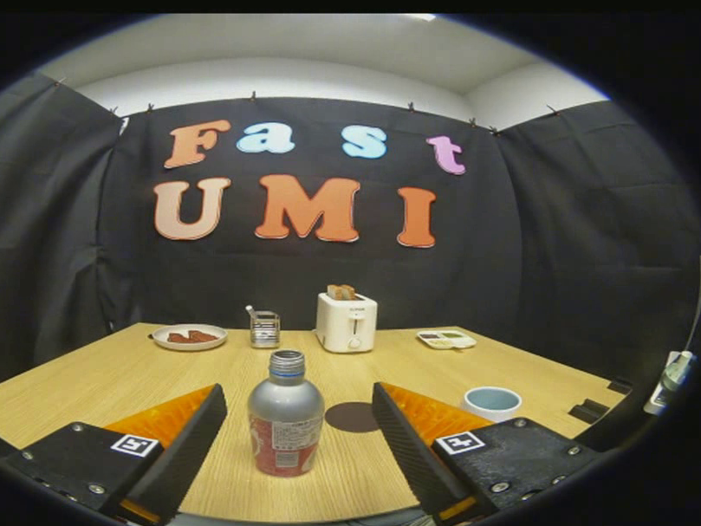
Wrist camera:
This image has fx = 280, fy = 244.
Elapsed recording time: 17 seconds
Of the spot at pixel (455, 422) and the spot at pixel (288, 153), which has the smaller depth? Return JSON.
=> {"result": "spot at pixel (455, 422)"}
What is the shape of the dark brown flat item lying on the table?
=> Round
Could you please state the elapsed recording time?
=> 17 seconds
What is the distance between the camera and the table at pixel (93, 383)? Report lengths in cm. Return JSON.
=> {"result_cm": 28.0}
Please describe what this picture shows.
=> Two open gripper fingers face a silver and red bottle on a wooden table that also holds a toaster, a bowl-like cup and plates, with colourful letters on a black curtain behind.
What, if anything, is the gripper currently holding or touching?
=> The gripper does not appear to be holding or touching anything.
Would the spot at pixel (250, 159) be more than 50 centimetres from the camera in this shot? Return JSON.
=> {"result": true}
